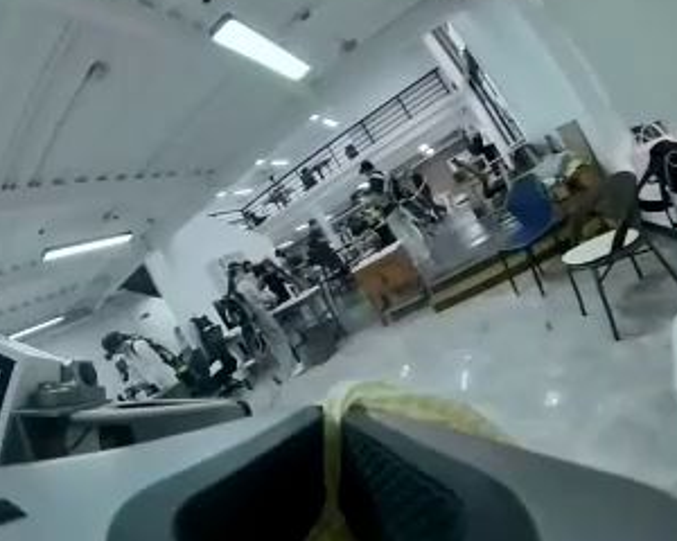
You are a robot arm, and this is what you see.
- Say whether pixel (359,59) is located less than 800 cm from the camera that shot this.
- yes
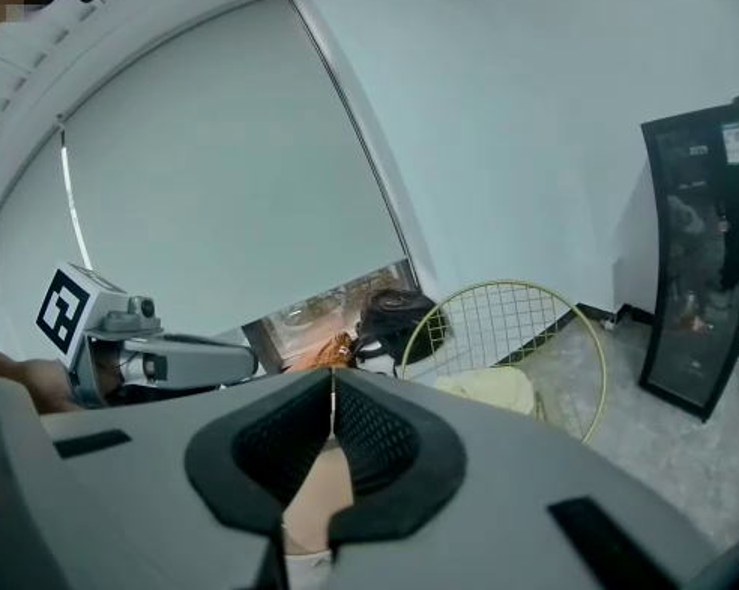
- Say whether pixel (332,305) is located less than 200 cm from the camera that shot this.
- yes
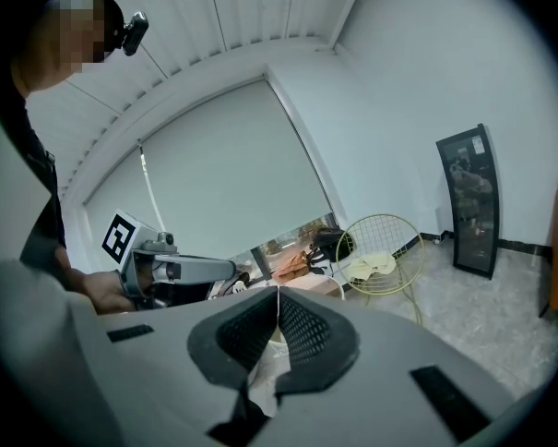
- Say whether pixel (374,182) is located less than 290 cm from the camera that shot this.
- yes
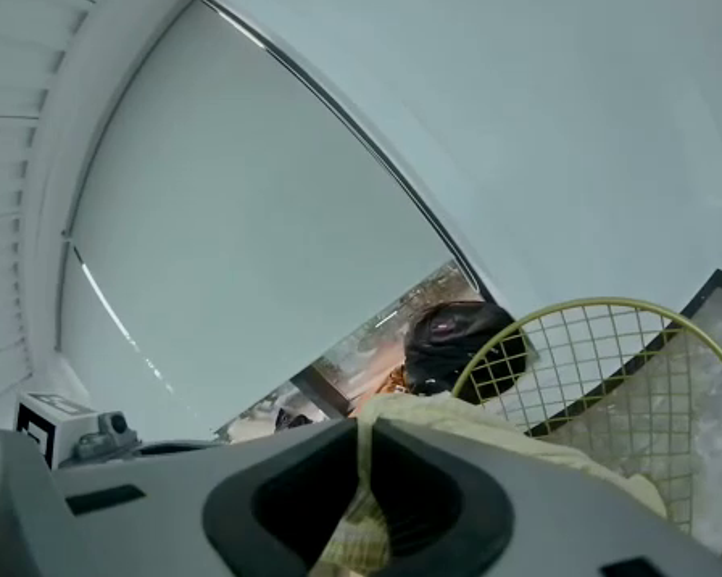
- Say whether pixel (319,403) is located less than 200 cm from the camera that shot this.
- yes
